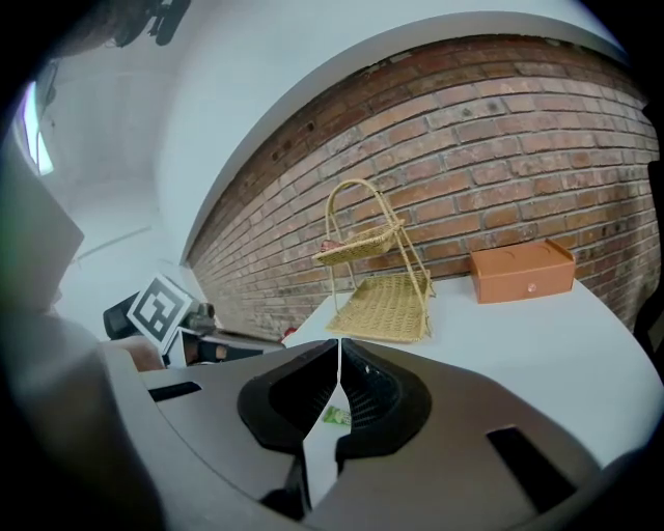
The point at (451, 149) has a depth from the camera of 0.303 m.
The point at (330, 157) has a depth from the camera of 0.456 m.
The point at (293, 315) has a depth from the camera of 0.878 m.
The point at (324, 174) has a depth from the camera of 0.489 m.
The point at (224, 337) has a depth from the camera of 0.149 m.
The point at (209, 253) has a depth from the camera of 1.205 m.
